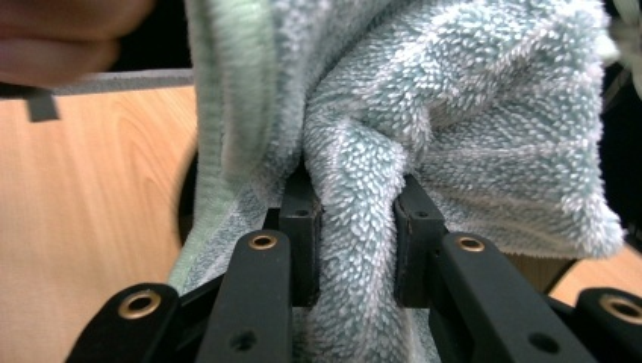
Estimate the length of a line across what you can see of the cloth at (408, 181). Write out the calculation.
Real span ≈ 11.5 cm
Edges: (197, 181), (603, 181)
Span in pixels = 603 − 197 = 406 px
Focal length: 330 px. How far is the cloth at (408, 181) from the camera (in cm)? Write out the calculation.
Depth = focal length × real span / span in pixels = 330 × 11.5 / 406 = 9.3 cm
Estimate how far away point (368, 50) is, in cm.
8.5
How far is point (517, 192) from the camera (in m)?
0.09
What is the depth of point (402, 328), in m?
0.08
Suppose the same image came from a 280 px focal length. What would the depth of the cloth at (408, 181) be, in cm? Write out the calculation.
Depth = focal length × real span / span in pixels = 280 × 11.5 / 406 = 7.9 cm
